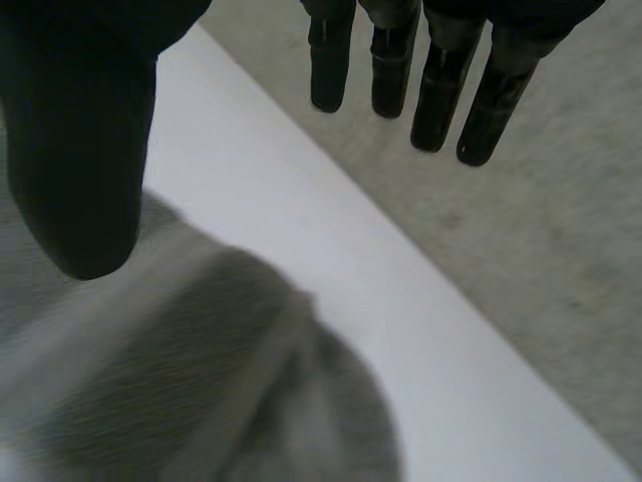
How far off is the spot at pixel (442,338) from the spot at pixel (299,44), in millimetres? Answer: 550 millimetres.
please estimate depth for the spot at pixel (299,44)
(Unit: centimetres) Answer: 70.3 centimetres.
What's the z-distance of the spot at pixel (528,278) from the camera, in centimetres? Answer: 56.9 centimetres.
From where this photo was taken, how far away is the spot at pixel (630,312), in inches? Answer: 20.2 inches.
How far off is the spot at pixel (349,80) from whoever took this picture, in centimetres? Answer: 66.6 centimetres.
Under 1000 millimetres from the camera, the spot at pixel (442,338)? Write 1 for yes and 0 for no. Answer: 1
